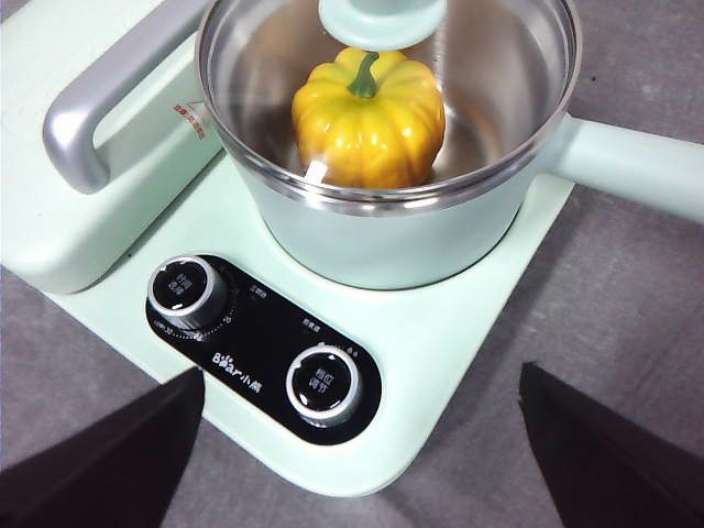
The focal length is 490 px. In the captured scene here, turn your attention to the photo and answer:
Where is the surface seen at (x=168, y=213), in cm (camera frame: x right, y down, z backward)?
(-10.9, -2.8, -28.3)

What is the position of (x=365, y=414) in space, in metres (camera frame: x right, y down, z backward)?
(0.002, 0.070, -0.229)

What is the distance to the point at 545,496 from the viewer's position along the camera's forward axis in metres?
0.262

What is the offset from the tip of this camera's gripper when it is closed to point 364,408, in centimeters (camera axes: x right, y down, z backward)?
(0.1, 3.8, -10.7)

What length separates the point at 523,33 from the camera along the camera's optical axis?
0.753 ft

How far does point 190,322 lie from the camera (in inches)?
9.64

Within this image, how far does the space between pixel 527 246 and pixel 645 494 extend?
196 mm

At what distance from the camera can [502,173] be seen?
0.597 ft

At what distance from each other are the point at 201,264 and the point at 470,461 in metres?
0.177

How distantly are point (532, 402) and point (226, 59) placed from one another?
191 mm

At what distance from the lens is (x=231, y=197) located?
0.286m

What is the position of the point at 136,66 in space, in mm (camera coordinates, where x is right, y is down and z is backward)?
(-107, -94, -238)

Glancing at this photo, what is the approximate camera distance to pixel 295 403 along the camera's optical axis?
0.218 m

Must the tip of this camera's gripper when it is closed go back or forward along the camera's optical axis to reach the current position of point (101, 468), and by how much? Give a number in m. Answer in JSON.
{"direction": "back", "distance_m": 0.041}

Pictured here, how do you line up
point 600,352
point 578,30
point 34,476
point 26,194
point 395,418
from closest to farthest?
point 34,476
point 578,30
point 395,418
point 26,194
point 600,352

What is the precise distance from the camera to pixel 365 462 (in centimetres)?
22.3

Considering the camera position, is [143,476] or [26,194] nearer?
[143,476]

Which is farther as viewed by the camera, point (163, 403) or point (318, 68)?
point (318, 68)

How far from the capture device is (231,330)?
0.828ft

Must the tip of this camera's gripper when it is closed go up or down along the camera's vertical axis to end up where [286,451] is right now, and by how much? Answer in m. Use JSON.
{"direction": "down", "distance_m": 0.057}

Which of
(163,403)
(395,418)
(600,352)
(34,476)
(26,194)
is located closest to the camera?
(34,476)

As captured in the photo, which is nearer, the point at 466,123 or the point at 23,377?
the point at 466,123

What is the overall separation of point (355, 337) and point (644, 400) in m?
0.168

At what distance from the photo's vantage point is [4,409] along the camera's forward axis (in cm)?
29.9

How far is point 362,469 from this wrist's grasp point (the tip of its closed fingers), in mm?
117

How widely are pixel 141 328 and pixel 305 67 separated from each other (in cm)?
16.1

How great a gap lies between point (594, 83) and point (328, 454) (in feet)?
1.073
